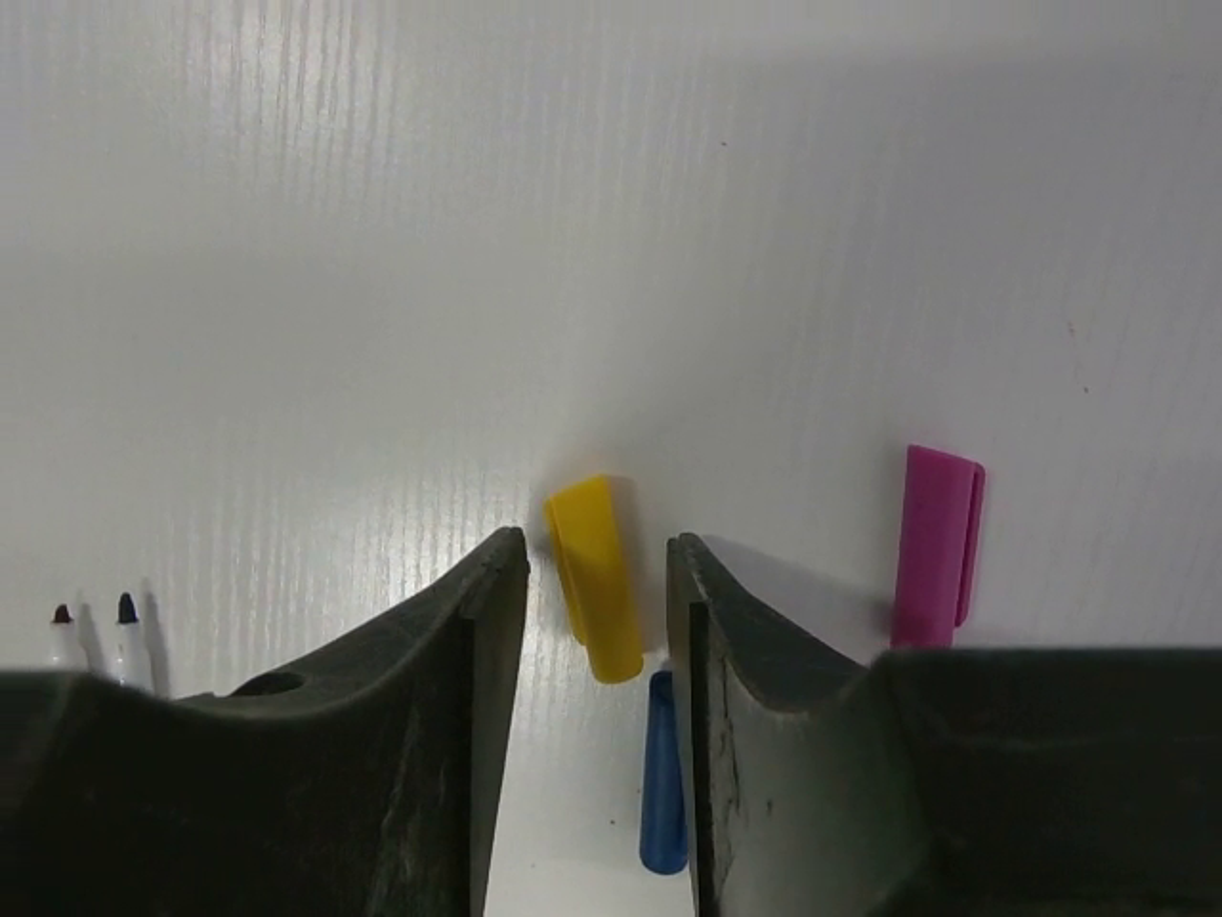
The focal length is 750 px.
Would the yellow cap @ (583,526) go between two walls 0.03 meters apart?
Yes.
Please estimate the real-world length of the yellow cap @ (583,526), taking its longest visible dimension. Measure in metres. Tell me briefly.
0.042 meters, roughly.
